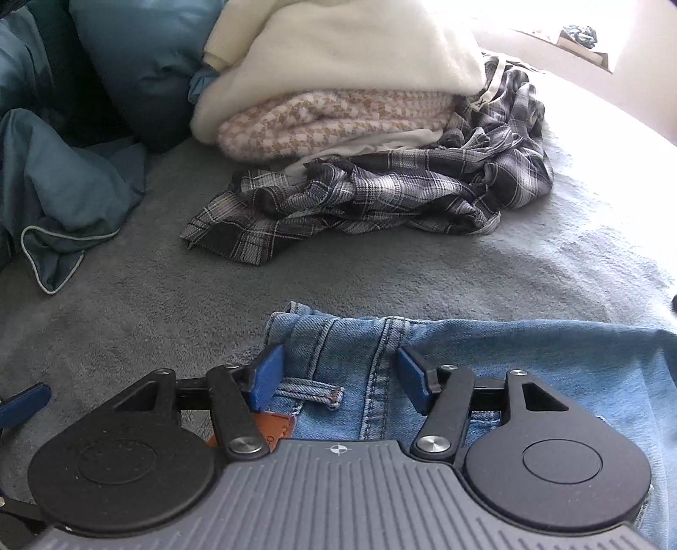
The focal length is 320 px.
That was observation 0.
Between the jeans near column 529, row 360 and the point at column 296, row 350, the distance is 11.7 cm.
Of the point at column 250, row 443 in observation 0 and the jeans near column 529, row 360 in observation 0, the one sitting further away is the jeans near column 529, row 360 in observation 0.
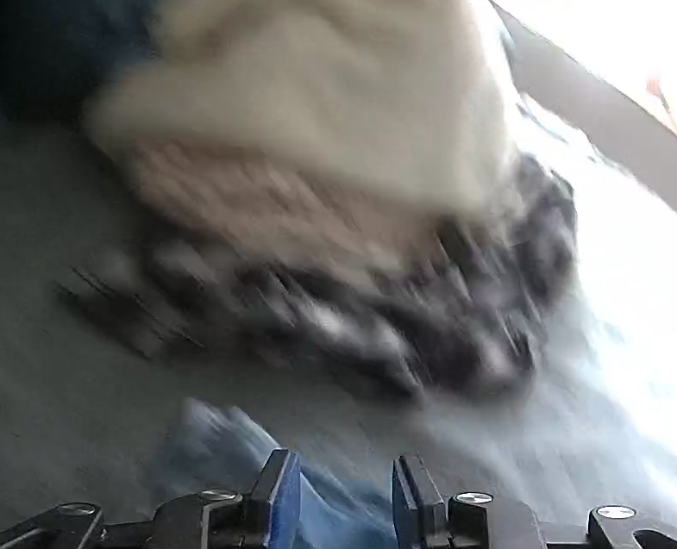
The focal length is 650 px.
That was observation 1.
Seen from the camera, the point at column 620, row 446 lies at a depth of 46.8 cm.
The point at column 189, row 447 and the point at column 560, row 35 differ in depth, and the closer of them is the point at column 189, row 447.
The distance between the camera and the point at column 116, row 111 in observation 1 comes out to 41.4 cm.
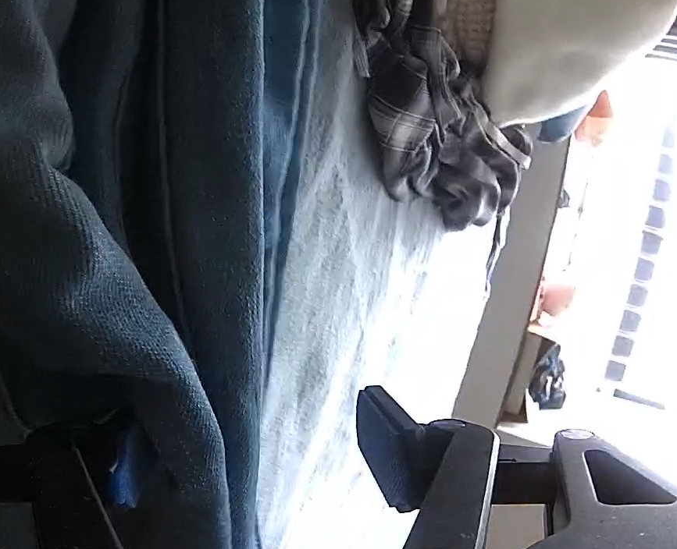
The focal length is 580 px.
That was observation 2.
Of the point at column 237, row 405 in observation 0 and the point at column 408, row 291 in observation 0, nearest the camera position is the point at column 237, row 405 in observation 0.
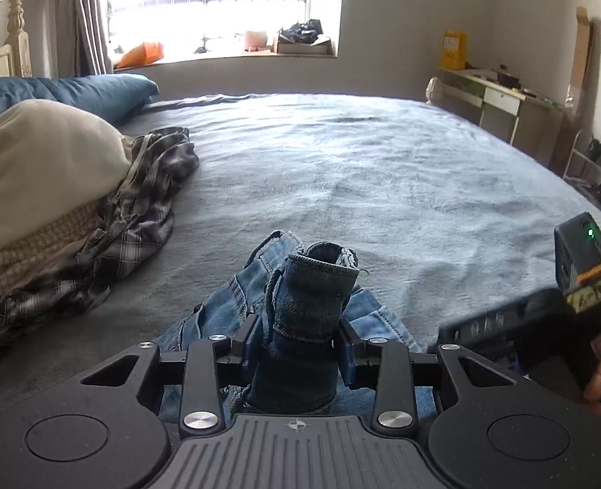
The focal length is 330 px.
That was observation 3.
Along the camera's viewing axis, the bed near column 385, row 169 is 65.5 cm out.
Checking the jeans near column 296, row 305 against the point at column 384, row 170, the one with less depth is the jeans near column 296, row 305.
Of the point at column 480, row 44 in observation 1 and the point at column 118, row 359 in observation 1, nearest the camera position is the point at column 118, row 359 in observation 1.
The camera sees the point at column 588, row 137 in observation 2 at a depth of 192.4 cm.
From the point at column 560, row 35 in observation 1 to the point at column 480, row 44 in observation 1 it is 164.6 cm.
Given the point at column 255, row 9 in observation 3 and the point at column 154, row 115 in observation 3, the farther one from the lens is the point at column 255, row 9 in observation 3.
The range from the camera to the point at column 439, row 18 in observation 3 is 149.9 cm.
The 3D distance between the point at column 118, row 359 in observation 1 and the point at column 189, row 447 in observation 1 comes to 6.8 cm.
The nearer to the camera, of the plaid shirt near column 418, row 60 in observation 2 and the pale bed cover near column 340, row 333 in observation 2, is the plaid shirt.
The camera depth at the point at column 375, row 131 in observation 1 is 43.2 cm.
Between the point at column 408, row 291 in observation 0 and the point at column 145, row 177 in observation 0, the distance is 27.7 cm.
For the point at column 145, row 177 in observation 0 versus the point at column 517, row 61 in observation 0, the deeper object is the point at column 517, row 61 in observation 0.
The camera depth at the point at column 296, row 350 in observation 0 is 14.6 cm.
